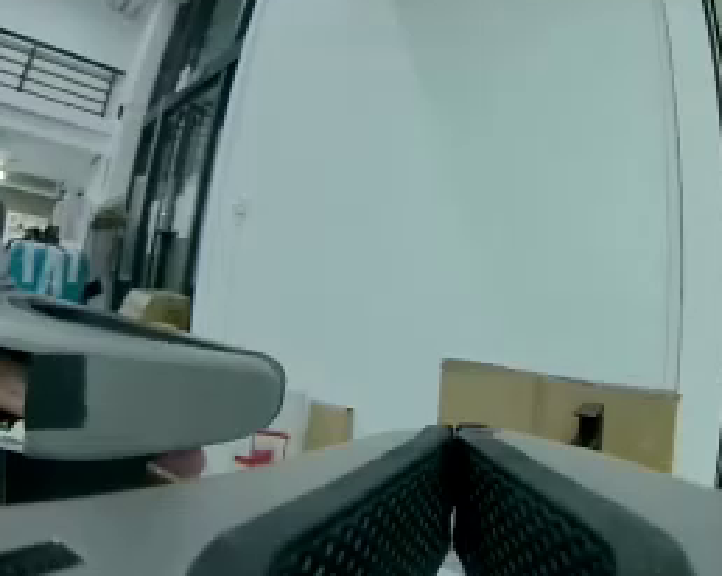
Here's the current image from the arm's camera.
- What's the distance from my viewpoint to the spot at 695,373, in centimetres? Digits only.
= 67.6
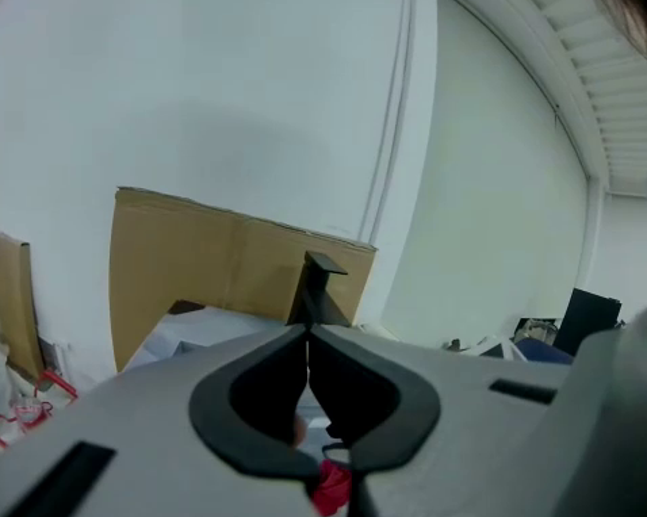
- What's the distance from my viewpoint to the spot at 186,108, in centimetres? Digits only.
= 31.0
